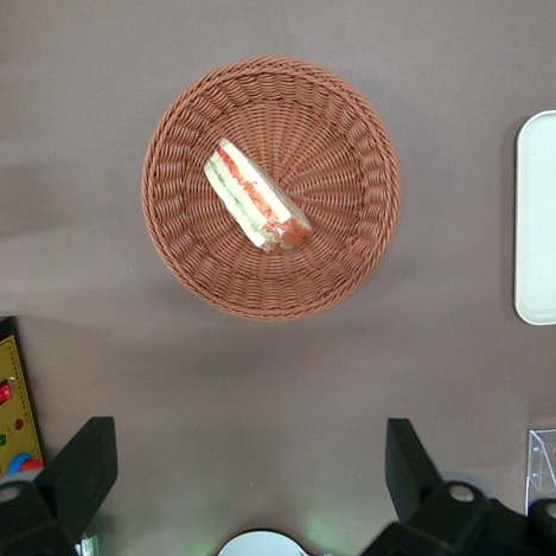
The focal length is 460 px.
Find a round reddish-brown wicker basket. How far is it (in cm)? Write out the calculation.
Position in the image: (180, 260)
Endpoints: (179, 97), (363, 281)
Apparent span = sqrt((363 - 179)^2 + (281 - 97)^2) = 260 px
Physical span: about 29.0 cm
Depth = focal length * physical span / apparent span = 460 * 29.0 / 260 = 51.3 cm
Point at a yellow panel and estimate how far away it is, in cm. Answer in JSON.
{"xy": [2, 402], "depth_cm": 58.3}
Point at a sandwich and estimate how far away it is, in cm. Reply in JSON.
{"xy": [256, 200], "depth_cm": 47.0}
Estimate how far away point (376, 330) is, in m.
0.61
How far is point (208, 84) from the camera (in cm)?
49.0
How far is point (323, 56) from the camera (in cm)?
53.4
